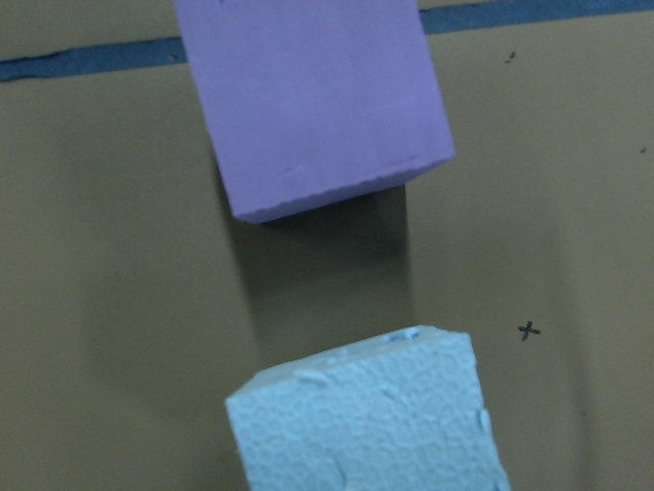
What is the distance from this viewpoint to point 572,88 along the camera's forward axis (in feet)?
0.61

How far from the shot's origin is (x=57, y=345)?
174 mm

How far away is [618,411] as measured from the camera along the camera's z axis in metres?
0.19

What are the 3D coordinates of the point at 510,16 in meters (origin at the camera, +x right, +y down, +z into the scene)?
(0.071, -0.088, 0.184)

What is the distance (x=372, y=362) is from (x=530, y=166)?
117 millimetres

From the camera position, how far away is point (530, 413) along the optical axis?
0.19 m

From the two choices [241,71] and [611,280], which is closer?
[241,71]

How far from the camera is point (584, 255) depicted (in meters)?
0.19

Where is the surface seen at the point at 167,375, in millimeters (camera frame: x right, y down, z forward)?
(-60, 49, 177)

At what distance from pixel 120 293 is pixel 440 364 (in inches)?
4.83

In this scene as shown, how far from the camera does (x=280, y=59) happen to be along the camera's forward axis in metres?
0.12

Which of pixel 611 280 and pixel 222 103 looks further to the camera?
pixel 611 280

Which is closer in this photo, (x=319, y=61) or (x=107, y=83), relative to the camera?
(x=319, y=61)

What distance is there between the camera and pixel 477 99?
18.3cm

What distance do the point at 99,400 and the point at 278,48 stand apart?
0.463ft

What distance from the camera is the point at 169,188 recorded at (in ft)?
0.58

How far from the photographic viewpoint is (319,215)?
0.18m

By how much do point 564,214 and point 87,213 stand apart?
0.18 m

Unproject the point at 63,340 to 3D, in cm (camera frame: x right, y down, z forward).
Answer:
(-9.8, 3.5, 17.4)

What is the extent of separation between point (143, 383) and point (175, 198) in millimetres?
70
